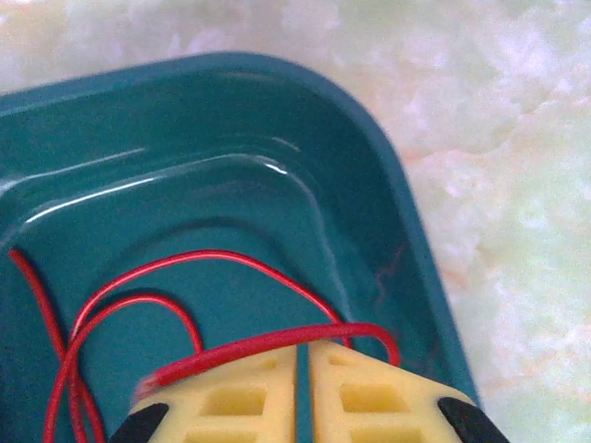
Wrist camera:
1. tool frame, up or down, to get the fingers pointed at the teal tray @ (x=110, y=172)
Up.
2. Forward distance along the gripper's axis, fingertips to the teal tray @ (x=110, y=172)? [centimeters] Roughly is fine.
8 cm.
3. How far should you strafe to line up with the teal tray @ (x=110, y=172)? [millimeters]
Left by 75 mm.
